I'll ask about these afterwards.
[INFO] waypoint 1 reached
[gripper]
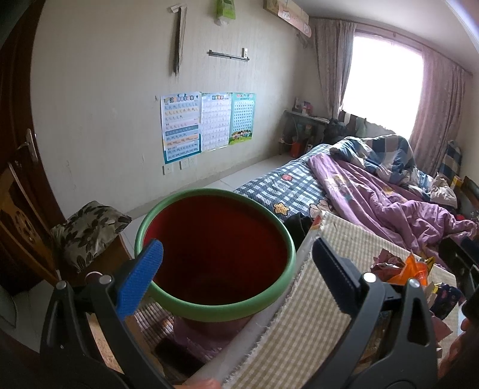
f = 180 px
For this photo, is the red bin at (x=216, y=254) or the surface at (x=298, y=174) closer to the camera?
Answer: the red bin at (x=216, y=254)
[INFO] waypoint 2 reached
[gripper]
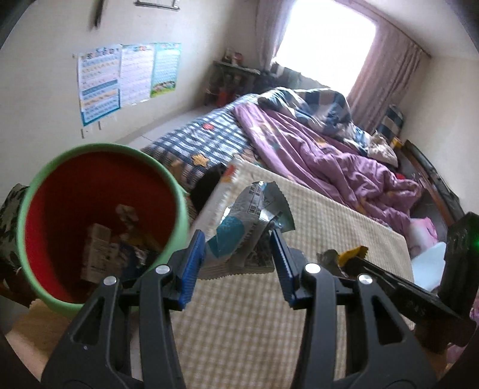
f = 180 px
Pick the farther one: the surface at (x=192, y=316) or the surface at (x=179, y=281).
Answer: the surface at (x=192, y=316)
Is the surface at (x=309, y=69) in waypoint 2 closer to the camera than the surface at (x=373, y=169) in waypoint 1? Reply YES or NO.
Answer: NO
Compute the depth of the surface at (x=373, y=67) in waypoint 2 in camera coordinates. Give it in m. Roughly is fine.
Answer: about 1.6 metres
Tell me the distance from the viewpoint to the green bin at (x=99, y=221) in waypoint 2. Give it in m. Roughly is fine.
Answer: about 0.3 metres
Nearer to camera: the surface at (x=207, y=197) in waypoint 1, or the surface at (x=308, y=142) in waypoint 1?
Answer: the surface at (x=207, y=197) in waypoint 1
